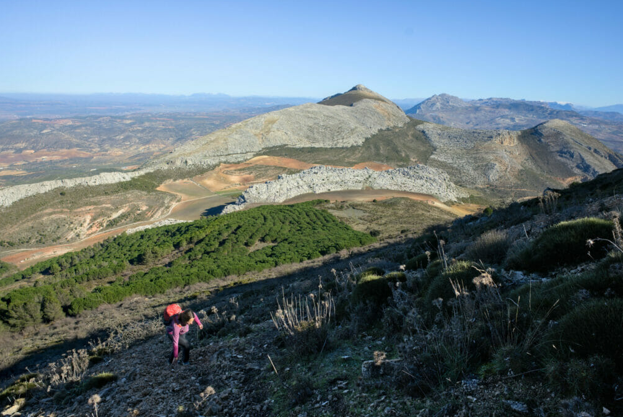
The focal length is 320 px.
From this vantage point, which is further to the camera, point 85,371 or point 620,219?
point 85,371

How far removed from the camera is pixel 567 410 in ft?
7.73

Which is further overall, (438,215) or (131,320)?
(438,215)

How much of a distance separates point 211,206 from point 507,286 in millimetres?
50370

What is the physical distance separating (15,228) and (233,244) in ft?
107

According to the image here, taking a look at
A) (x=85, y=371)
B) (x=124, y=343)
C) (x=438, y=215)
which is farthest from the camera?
(x=438, y=215)

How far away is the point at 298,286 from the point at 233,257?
13942 mm

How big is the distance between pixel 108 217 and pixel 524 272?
167 feet

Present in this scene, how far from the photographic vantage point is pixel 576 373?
2.52 metres

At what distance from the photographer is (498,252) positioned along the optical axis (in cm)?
745

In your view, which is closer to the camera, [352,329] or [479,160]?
[352,329]

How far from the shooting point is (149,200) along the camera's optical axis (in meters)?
51.9

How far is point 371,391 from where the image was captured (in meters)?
3.82

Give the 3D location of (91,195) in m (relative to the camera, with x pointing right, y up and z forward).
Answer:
(-33.84, 2.04, 49.48)

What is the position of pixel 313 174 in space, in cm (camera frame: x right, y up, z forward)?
(27, 595, 5654)

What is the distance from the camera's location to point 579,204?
36.5 feet

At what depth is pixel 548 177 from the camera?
76.1 metres

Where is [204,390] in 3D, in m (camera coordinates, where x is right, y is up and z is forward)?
(-1.76, -3.00, 5.29)

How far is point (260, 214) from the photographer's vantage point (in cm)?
3827

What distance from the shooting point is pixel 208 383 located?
18.0 ft

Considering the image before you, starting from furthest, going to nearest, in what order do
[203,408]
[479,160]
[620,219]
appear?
[479,160]
[620,219]
[203,408]

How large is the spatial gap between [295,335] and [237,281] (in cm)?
1586

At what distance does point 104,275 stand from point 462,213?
43531mm
